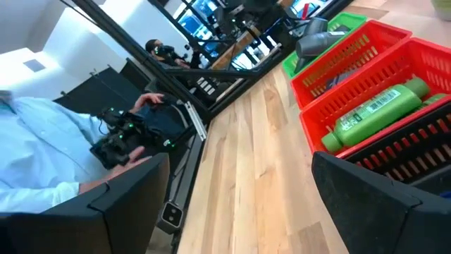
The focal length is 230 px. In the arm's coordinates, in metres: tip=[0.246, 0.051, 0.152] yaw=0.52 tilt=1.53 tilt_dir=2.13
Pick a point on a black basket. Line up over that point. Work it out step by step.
Black basket: at (409, 154)
Spot straight below the gripper: below the image
Gap right in the image ≈ 0.074 m
Gap up in the image ≈ 0.082 m
Image right, in the arm's axes = (cos(yaw), sin(yaw)) = (cos(0.52), sin(0.52)) = (0.868, 0.497)
Image up, in the arm's axes = (-sin(yaw), cos(yaw)) = (-0.497, 0.868)
Move = gap right × image right + gap up × image up = 0.074 × (0.868, 0.497) + 0.082 × (-0.497, 0.868) = (0.023, 0.108) m
New position = tip + move = (0.246, 0.051) + (0.023, 0.108) = (0.269, 0.159) m
Length of the move = √(0.023² + 0.108²) = 0.110 m
Lined up before moving (within 0.02 m)? 0.110 ≥ 0.02, so no
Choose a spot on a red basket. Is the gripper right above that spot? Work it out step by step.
Red basket: at (376, 36)
Spot straight below the gripper: below the image
Gap right in the image ≈ 0.186 m
Gap up in the image ≈ 0.278 m
Image right, in the arm's axes = (cos(yaw), sin(yaw)) = (cos(0.52), sin(0.52)) = (0.868, 0.497)
Image up, in the arm's axes = (-sin(yaw), cos(yaw)) = (-0.497, 0.868)
Move = gap right × image right + gap up × image up = 0.186 × (0.868, 0.497) + 0.278 × (-0.497, 0.868) = (0.023, 0.334) m
New position = tip + move = (0.246, 0.051) + (0.023, 0.334) = (0.269, 0.385) m
Length of the move = √(0.023² + 0.334²) = 0.335 m
Lined up (within 0.02 m)? 0.335 ≥ 0.02, so no
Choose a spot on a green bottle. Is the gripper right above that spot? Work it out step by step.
Green bottle: at (397, 101)
Spot straight below the gripper: below the image
Gap right in the image ≈ 0.105 m
Gap up in the image ≈ 0.123 m
Image right, in the arm's axes = (cos(yaw), sin(yaw)) = (cos(0.52), sin(0.52)) = (0.868, 0.497)
Image up, in the arm's axes = (-sin(yaw), cos(yaw)) = (-0.497, 0.868)
Move = gap right × image right + gap up × image up = 0.105 × (0.868, 0.497) + 0.123 × (-0.497, 0.868) = (0.030, 0.159) m
New position = tip + move = (0.246, 0.051) + (0.030, 0.159) = (0.276, 0.210) m
Length of the move = √(0.030² + 0.159²) = 0.162 m
Lined up (within 0.02 m)? 0.162 ≥ 0.02, so no
